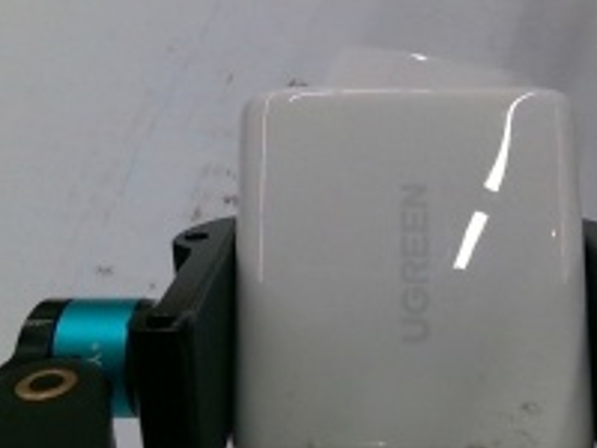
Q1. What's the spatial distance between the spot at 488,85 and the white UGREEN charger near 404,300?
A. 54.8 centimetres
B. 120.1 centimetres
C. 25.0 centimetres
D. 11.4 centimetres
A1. C. 25.0 centimetres

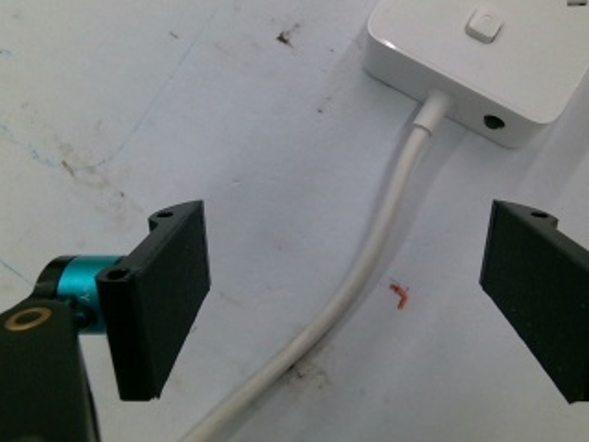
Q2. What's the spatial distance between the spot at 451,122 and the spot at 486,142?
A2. 1.8 centimetres

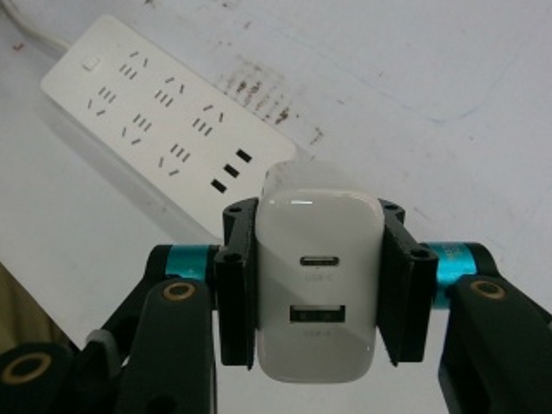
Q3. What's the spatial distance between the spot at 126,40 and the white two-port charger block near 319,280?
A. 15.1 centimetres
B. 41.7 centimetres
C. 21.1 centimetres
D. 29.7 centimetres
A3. D. 29.7 centimetres

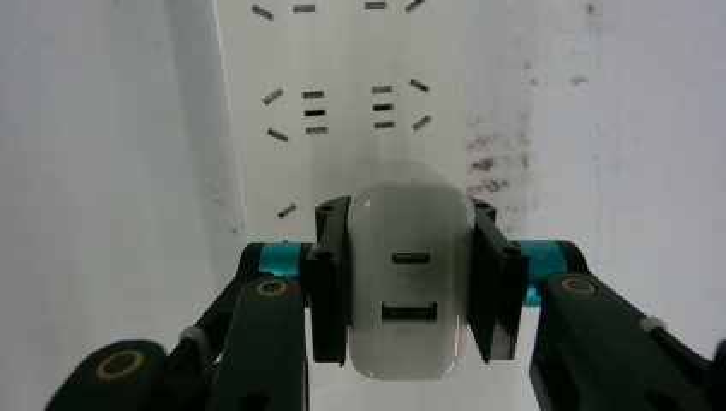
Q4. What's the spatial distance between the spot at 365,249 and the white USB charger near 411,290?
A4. 1.5 centimetres

